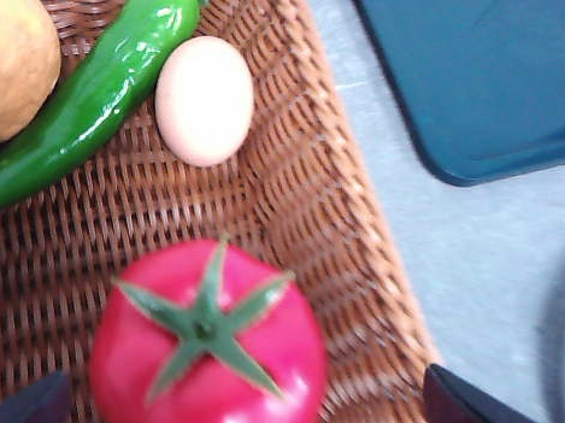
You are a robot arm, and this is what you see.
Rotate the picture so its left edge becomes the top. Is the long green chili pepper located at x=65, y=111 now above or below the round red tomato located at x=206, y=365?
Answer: above
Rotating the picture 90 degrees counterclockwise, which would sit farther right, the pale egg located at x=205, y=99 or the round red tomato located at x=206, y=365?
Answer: the round red tomato
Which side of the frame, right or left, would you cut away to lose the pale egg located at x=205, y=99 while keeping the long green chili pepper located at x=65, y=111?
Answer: right
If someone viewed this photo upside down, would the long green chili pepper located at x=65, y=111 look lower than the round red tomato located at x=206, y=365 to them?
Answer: yes
